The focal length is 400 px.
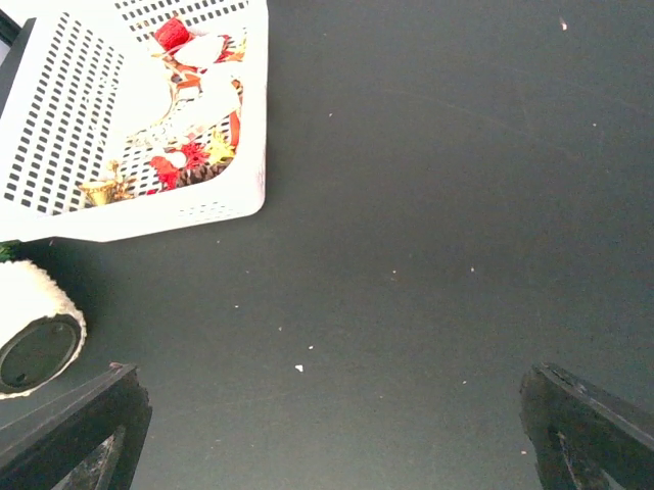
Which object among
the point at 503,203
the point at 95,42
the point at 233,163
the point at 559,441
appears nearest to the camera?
the point at 559,441

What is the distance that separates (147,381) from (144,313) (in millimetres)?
63

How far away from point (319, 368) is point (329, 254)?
9.4 cm

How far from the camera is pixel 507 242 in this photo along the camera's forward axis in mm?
305

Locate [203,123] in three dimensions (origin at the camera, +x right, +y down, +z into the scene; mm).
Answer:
(-123, -128, 413)

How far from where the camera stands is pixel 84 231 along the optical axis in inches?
13.28

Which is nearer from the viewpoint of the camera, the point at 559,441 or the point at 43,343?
the point at 559,441

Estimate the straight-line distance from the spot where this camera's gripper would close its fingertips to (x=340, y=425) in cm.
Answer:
21.9

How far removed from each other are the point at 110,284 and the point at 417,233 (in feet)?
0.999

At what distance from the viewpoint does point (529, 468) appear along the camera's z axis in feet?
0.819

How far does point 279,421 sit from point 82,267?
0.274 m

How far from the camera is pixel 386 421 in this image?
0.283 metres

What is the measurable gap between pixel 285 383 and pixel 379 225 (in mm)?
150

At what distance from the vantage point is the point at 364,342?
1.012ft

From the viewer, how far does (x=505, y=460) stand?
0.836 feet

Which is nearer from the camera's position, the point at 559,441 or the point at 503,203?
the point at 559,441

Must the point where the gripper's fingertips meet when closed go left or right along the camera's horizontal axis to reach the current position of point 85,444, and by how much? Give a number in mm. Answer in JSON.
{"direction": "left", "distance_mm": 46}

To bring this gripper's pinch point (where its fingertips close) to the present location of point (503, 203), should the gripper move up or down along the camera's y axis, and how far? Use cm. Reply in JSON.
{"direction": "up", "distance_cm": 6.7}

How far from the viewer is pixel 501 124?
1.127 ft

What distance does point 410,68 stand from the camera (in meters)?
0.394

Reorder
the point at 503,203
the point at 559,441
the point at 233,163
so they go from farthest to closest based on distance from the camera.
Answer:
the point at 503,203 → the point at 233,163 → the point at 559,441

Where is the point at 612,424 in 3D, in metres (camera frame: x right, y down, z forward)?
(0.047, 0.029, 0.064)

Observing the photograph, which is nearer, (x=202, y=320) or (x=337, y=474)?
(x=337, y=474)

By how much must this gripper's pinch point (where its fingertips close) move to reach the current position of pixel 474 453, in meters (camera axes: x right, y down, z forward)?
(0.097, 0.103, 0.165)

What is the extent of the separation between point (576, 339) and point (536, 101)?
20.3 centimetres

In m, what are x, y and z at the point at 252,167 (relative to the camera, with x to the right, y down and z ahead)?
(-0.050, -0.056, 0.283)

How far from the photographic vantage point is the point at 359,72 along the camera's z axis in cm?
41.0
